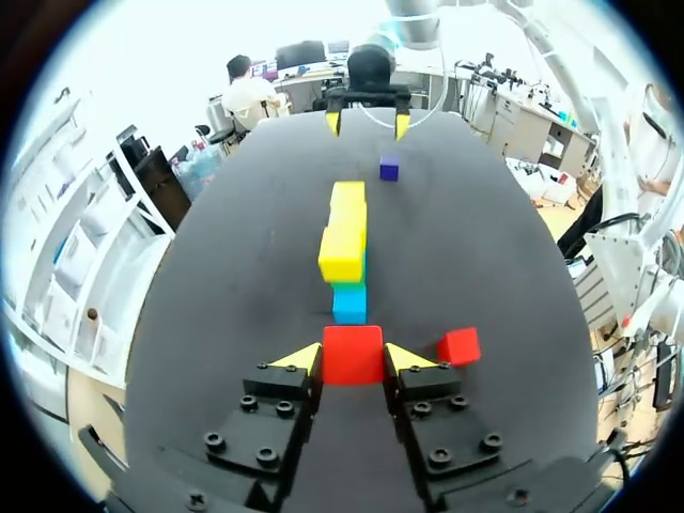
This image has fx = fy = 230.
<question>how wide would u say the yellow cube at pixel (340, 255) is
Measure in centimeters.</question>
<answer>Approximately 3.2 centimetres.</answer>
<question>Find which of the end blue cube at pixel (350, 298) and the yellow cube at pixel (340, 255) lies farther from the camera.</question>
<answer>The end blue cube.</answer>
